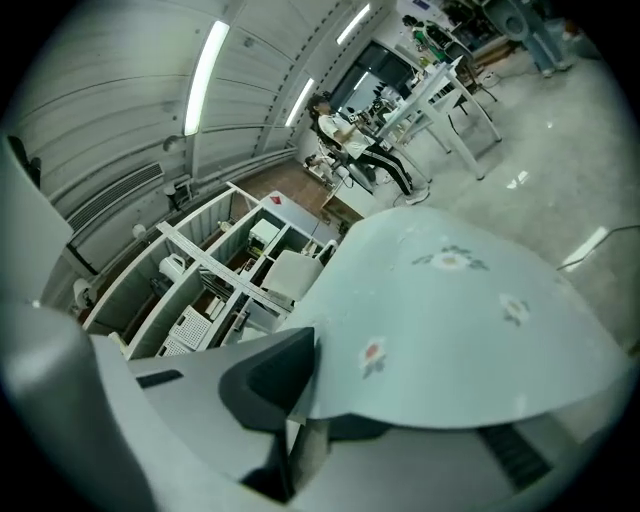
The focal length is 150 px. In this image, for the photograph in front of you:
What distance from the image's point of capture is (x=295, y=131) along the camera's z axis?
3962 mm

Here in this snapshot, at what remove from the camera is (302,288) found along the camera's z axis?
1.231 metres

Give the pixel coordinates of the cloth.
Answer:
(459, 321)

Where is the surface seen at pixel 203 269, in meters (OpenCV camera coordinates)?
(-1.040, 0.146, 1.155)

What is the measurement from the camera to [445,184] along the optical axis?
3.772 feet

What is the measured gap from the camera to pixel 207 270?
1.168 meters

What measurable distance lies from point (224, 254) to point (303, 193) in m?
2.702

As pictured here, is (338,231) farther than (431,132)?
Yes

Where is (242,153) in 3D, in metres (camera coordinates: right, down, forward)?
(-1.697, -2.207, 2.759)

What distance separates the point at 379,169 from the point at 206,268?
4378mm

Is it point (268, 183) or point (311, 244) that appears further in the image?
point (268, 183)

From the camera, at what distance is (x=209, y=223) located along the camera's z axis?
161.7 centimetres

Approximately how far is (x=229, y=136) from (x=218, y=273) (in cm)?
258.2

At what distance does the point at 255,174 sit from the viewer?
10.246ft

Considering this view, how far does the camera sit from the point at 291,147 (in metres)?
4.227

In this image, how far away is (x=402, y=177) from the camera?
147.6 centimetres

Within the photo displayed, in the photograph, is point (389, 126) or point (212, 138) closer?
point (389, 126)

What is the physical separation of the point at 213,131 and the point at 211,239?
1.725 meters
